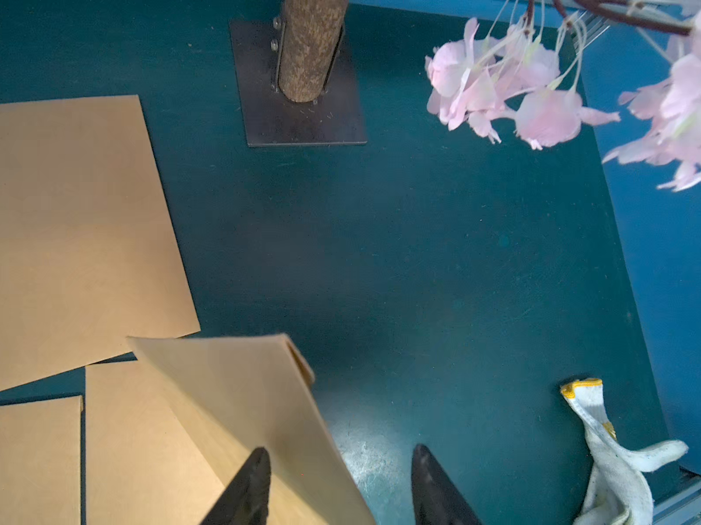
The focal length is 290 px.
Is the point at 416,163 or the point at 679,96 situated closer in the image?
the point at 679,96

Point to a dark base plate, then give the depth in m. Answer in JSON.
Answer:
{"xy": [302, 122], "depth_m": 0.353}

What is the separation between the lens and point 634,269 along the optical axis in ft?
1.587

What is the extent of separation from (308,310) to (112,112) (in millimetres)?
269

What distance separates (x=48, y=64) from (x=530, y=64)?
1.357 ft

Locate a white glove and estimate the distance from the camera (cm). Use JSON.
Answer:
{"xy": [607, 459], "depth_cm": 37.3}

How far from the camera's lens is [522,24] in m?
0.181

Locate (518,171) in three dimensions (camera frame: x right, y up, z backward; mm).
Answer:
(245, 122, -450)

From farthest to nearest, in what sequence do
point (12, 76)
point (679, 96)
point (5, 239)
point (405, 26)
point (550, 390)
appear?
1. point (405, 26)
2. point (550, 390)
3. point (12, 76)
4. point (5, 239)
5. point (679, 96)

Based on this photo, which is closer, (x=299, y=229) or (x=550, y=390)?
(x=299, y=229)

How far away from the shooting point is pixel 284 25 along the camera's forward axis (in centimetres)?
27.7

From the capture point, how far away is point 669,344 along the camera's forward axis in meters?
0.452

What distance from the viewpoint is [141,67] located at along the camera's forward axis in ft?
1.023

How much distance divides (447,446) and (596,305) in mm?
314

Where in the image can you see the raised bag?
(244, 400)

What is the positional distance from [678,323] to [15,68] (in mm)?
851

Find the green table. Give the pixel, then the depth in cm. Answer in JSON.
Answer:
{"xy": [276, 245], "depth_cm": 32.1}

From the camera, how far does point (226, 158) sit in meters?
0.321

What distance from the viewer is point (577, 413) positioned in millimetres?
391

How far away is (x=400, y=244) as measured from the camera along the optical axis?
1.208ft

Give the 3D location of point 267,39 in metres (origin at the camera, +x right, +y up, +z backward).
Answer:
(-0.098, 0.242, -0.358)
